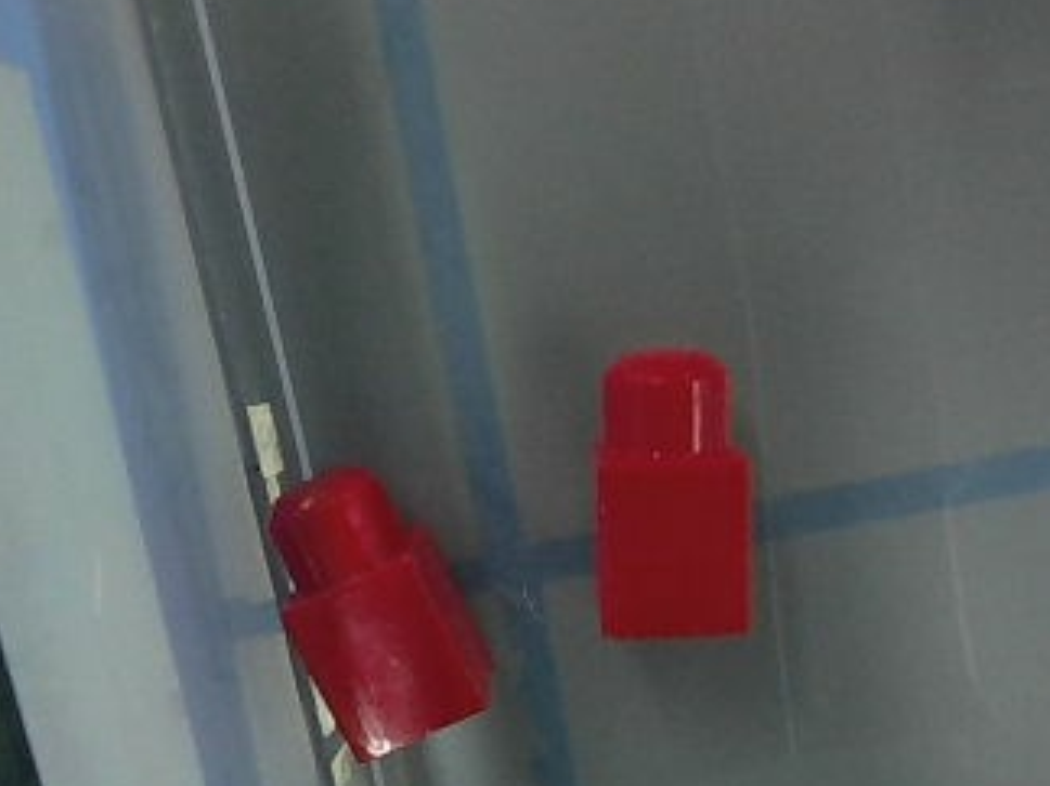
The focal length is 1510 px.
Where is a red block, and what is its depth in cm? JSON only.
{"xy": [671, 472], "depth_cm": 30.3}
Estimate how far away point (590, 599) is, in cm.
34.8
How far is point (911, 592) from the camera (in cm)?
34.7
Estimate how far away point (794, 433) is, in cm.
34.0
